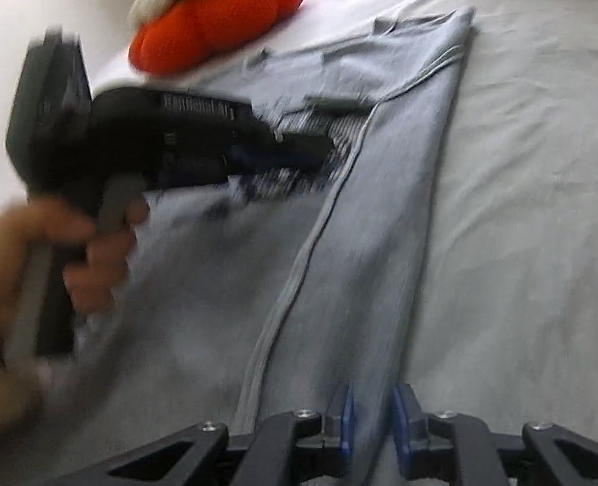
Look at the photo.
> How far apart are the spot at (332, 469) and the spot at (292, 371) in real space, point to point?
8.9 centimeters
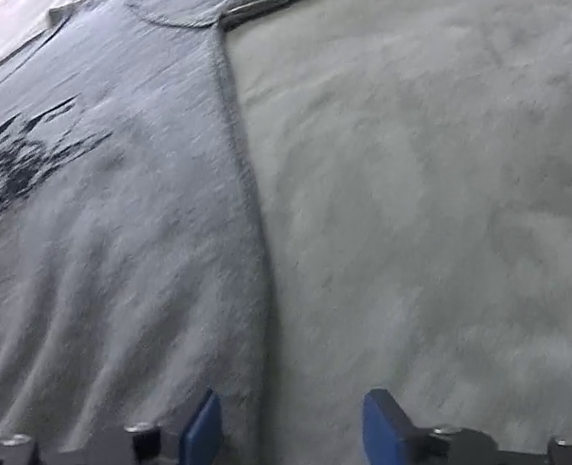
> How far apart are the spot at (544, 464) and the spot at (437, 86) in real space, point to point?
17.8 centimeters
